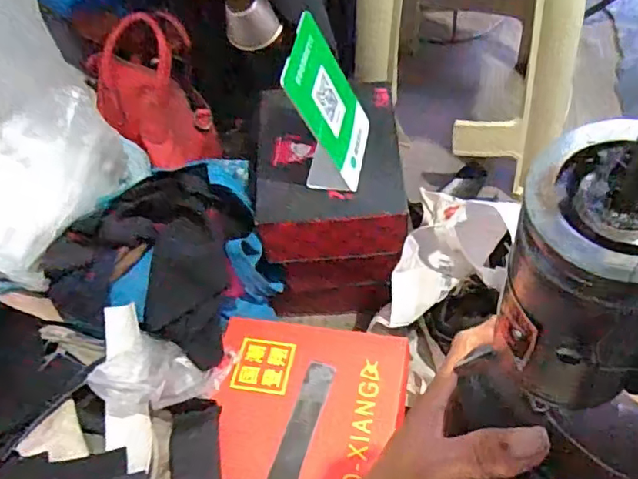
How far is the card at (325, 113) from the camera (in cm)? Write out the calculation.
Edges: (305, 11), (354, 191)
Actual size: about 20.0 cm
Size in pixels = sqrt((354 - 305)^2 + (191 - 11)^2) = 187 px
Focal length: about 580 px
Distance from the camera = focal length * actual size / size in pixels = 580 * 20.0 / 187 = 62.0 cm
